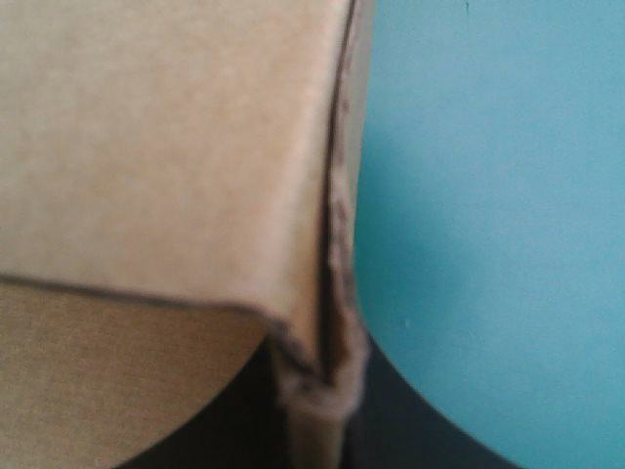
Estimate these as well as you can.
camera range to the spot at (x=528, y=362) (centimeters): 24.4
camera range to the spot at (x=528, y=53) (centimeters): 24.9
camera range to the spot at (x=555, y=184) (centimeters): 24.5
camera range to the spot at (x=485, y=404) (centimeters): 24.8
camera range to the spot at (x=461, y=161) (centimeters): 25.3
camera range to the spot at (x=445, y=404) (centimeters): 25.2
